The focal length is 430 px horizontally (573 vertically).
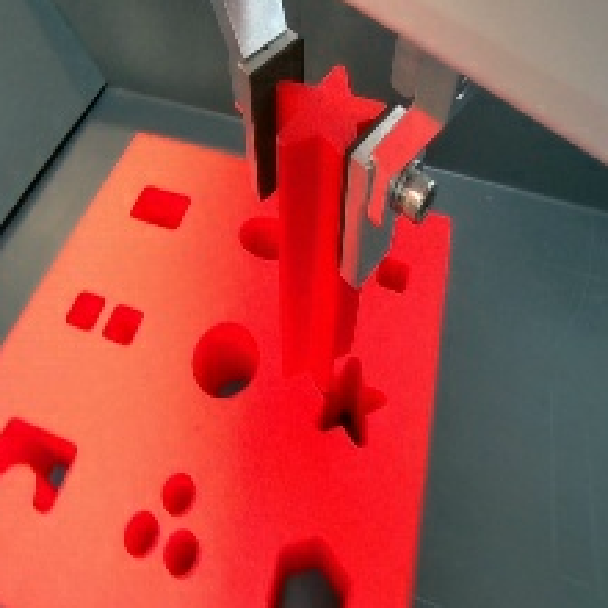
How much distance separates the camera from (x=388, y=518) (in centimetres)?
19.4

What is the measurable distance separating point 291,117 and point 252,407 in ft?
0.40

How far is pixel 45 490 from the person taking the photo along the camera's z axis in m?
0.20

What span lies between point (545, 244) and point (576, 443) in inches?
4.84

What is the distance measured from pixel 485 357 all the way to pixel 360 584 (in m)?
0.16

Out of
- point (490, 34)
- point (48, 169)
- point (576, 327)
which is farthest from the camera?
point (48, 169)

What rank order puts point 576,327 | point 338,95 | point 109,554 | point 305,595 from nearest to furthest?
point 338,95 → point 109,554 → point 305,595 → point 576,327

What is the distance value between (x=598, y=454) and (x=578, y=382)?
0.119 ft

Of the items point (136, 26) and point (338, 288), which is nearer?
point (338, 288)

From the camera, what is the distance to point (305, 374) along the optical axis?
0.23m

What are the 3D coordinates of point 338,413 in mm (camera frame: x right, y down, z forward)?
(20, 47, 248)

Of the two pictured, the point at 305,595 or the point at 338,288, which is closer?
the point at 338,288

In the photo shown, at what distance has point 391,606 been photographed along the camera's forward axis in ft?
0.58

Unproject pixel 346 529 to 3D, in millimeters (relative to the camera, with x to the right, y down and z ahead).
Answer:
(19, 75, 191)

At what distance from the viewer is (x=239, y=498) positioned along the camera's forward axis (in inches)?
7.74

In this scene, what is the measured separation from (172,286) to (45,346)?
72mm

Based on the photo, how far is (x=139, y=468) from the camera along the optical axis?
7.95 inches

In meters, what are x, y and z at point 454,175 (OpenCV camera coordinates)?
(0.128, -0.082, 0.368)

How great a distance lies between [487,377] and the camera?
0.928 feet

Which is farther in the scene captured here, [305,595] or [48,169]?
[48,169]

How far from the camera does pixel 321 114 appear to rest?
0.12 metres

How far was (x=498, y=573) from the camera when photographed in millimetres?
230

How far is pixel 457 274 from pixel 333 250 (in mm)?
210
